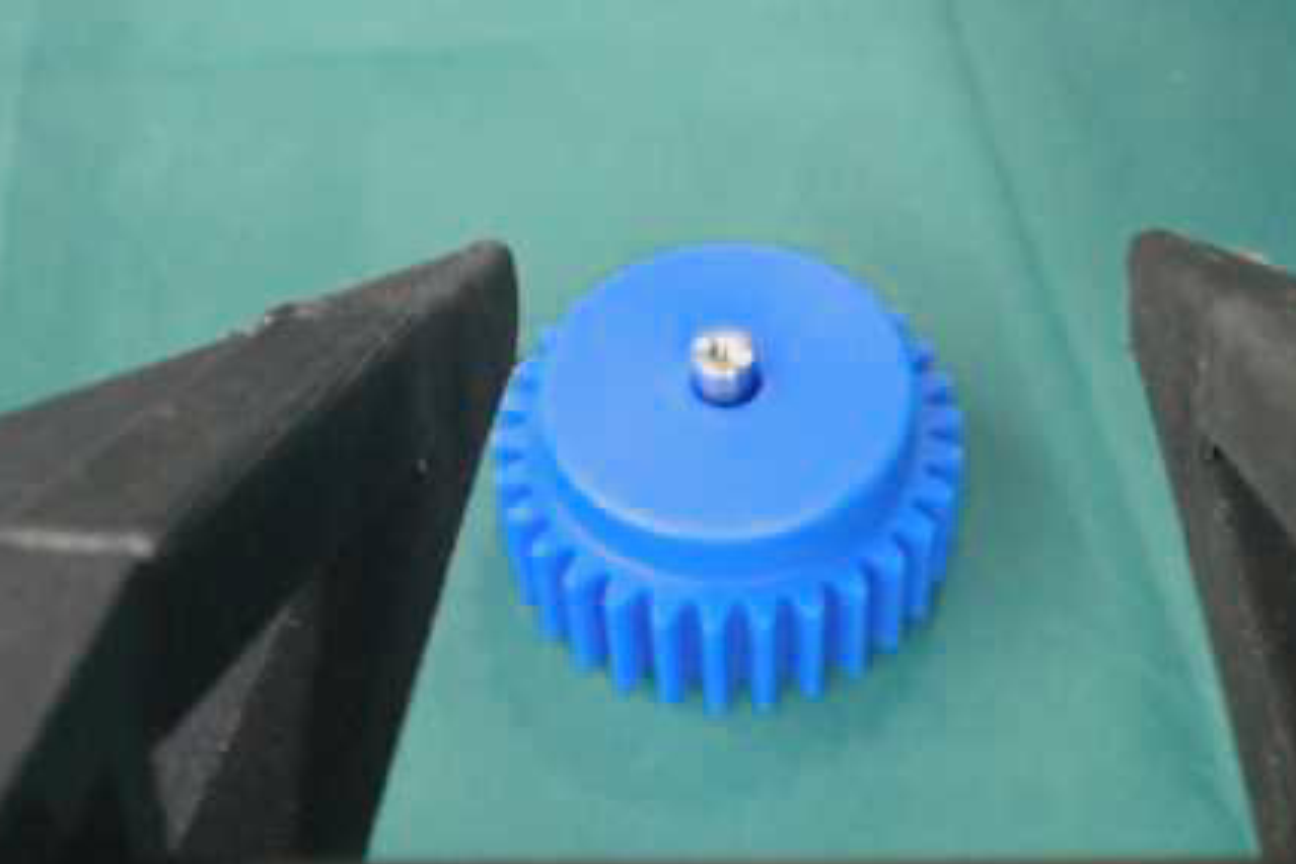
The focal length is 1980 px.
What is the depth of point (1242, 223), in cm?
45.2
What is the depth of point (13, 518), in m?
0.088
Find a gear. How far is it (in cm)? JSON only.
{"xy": [728, 473], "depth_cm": 36.2}
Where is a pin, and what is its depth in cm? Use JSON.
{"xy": [722, 351], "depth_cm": 37.6}
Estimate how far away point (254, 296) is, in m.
0.434
